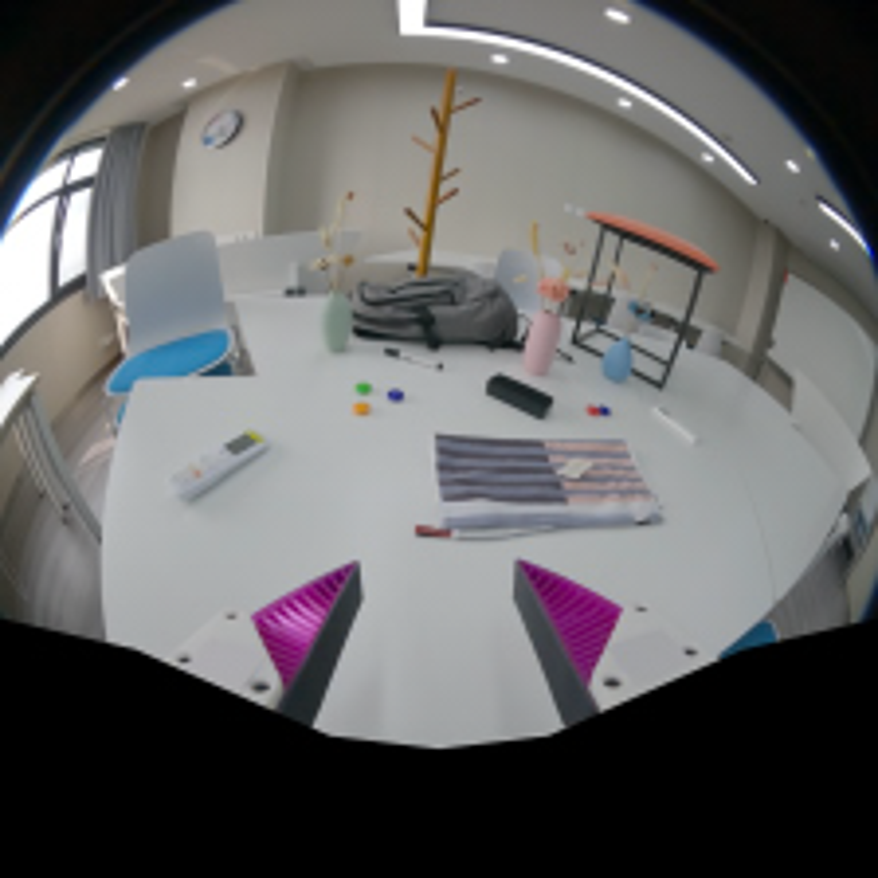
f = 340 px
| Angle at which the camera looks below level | 37° |
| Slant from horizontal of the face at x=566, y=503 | 2° |
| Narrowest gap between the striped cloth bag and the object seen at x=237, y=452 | 25 centimeters |
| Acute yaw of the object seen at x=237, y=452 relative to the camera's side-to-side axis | 61° |
